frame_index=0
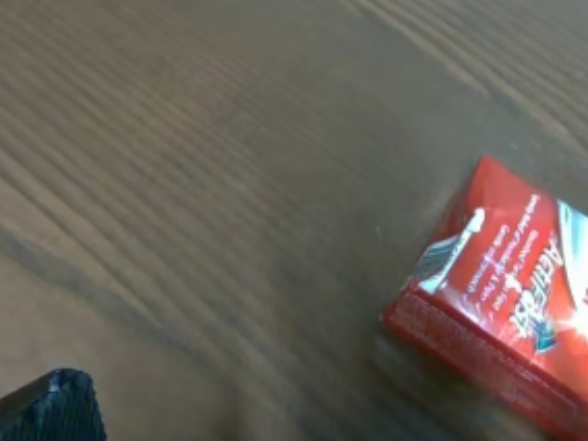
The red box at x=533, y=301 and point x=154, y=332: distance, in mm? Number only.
121
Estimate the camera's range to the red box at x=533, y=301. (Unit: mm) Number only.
212
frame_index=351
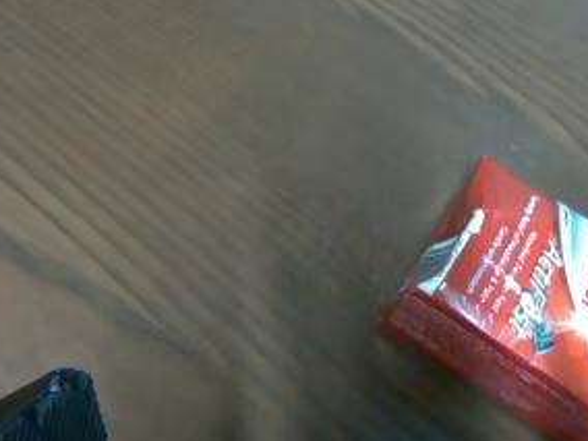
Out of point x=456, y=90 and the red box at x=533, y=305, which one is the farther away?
point x=456, y=90
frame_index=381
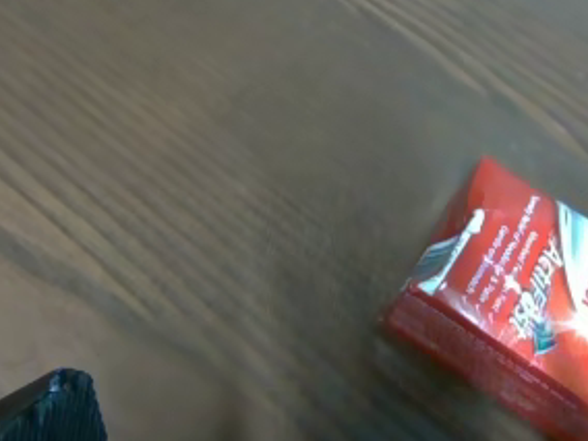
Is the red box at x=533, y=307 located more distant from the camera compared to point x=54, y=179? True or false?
false
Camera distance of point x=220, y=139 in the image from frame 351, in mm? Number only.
271
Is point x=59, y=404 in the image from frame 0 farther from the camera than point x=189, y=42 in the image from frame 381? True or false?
false
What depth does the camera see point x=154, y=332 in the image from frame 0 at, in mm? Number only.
225
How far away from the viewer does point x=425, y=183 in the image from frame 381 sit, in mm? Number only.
275
